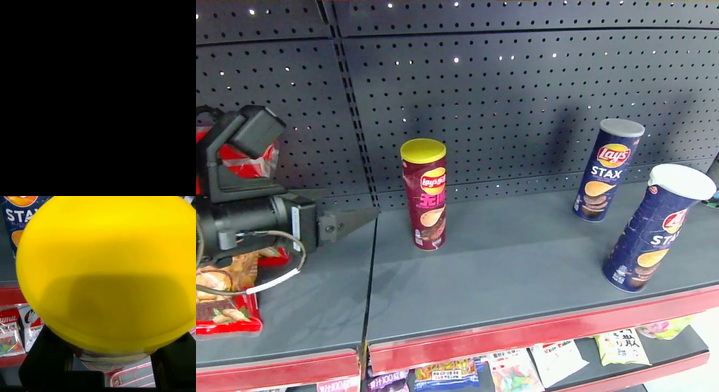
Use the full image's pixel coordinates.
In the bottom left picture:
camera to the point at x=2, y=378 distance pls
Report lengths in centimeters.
Somewhere near 93.6 cm.
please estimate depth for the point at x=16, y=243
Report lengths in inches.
Maybe 10.9 in.
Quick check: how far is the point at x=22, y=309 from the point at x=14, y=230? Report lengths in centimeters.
Approximately 49.3 cm.
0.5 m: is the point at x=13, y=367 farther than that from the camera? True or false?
True.
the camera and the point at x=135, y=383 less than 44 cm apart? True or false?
False.
